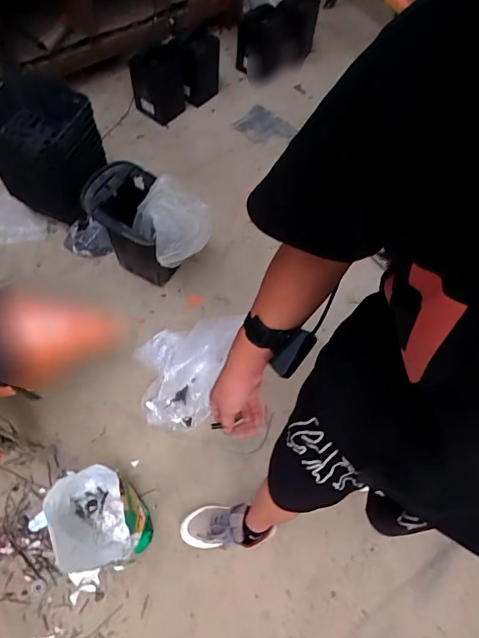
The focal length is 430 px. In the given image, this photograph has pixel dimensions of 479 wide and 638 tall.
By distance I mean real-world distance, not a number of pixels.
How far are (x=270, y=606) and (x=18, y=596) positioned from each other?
678 mm

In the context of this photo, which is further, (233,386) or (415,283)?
(233,386)

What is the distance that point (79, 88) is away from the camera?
204.8 cm

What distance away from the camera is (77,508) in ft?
4.059

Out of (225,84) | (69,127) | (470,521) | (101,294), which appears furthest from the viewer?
(225,84)

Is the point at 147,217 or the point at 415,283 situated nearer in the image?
the point at 415,283

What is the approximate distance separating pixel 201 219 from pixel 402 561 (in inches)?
47.53

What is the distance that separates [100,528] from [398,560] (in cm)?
86.0

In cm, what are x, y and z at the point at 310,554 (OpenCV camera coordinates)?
(20.7, 68.6, 124.8)

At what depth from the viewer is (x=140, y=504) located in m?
1.255

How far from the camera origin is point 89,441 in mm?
1340

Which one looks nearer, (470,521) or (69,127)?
(470,521)

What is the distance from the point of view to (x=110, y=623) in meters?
1.131

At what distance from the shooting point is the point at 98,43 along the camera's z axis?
6.892 feet

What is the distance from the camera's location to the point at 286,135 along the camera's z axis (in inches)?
87.22

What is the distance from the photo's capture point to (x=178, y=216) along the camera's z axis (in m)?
1.396

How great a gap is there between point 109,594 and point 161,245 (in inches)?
39.71

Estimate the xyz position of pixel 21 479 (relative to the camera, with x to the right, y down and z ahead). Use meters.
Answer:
(-0.650, 0.479, 1.279)

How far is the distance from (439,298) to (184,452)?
1.196 metres

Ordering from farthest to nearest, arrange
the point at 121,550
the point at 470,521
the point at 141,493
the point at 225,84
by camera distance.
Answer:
the point at 225,84 → the point at 141,493 → the point at 121,550 → the point at 470,521

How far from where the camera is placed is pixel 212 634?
1.139 meters

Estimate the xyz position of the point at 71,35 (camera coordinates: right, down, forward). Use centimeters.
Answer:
(-76.1, -128.8, 194.9)

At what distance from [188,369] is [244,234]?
660 mm
